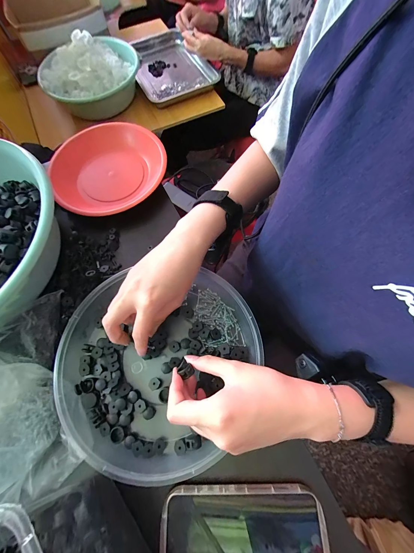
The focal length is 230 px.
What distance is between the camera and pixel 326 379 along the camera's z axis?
0.263 metres

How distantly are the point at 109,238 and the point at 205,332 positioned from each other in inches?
8.39

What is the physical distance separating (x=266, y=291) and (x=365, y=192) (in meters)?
0.195

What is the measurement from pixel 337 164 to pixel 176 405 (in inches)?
9.20

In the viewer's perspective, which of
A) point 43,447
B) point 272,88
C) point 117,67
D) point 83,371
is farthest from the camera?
point 272,88

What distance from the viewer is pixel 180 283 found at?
0.844ft

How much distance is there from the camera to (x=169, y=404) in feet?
0.678

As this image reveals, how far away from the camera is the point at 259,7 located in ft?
2.450

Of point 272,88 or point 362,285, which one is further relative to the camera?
point 272,88

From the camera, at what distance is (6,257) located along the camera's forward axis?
0.870 feet

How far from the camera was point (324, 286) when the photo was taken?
0.219 metres

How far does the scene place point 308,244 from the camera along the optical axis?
8.35 inches

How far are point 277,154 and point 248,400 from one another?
0.303m

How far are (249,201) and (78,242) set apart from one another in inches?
10.71

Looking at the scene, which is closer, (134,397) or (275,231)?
(275,231)

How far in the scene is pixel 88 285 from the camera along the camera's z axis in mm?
338

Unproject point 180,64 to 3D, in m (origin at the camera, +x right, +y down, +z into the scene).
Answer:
(-0.106, -0.836, 0.925)

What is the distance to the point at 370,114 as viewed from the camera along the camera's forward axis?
15.6 centimetres

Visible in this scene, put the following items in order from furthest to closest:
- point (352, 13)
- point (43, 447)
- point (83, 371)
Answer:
point (83, 371) > point (43, 447) > point (352, 13)

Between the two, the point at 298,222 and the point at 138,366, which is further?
the point at 138,366

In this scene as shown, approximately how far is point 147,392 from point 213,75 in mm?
1014

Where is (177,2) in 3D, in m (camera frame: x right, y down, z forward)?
(-0.157, -1.471, 1.261)

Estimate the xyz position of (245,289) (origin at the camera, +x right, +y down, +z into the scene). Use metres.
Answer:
(0.067, 0.022, 0.406)
